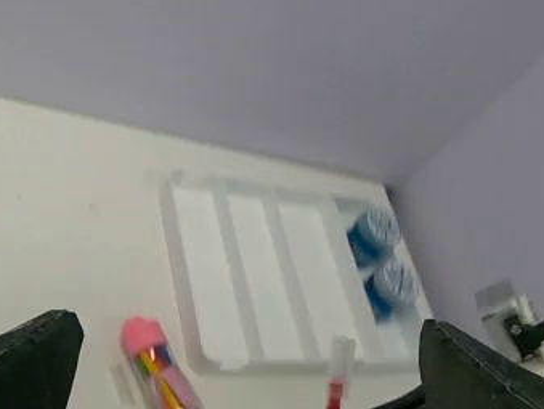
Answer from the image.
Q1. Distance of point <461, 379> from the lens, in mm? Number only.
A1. 115

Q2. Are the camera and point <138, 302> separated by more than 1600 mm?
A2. no

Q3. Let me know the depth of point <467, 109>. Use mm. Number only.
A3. 988

